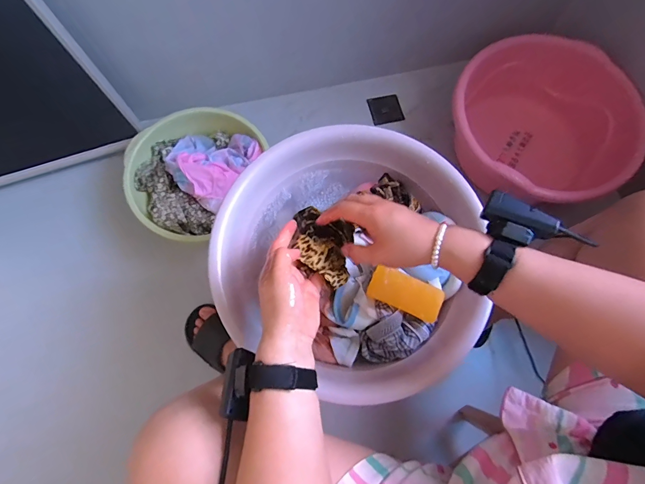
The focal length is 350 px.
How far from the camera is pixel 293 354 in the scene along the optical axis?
0.358 m

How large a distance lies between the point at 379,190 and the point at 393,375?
0.274m

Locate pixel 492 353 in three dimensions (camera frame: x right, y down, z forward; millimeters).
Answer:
(439, 288, 909)

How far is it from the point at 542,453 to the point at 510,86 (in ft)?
3.581

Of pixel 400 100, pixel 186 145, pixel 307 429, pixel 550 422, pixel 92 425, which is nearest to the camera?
pixel 307 429

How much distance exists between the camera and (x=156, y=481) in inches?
13.48

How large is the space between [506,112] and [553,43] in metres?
0.253

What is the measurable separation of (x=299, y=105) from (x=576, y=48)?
756 mm

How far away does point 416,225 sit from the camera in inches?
15.26

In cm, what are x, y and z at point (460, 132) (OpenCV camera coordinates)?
(34.3, -27.1, 87.6)

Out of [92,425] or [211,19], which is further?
[92,425]

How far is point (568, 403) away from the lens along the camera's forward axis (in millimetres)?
444

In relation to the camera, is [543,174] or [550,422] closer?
[550,422]

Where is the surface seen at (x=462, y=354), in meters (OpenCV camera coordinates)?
(0.189, 0.151, 0.475)

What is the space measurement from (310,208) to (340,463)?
1.025ft

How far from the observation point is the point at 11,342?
46.59 inches

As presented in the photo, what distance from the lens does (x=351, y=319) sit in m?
0.509

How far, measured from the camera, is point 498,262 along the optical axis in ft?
1.126

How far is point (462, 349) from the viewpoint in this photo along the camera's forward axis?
1.566 feet

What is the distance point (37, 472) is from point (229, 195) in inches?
47.64

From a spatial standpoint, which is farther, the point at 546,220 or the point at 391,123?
the point at 391,123

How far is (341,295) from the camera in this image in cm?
53.1

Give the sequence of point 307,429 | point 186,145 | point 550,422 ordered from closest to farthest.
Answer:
1. point 307,429
2. point 550,422
3. point 186,145
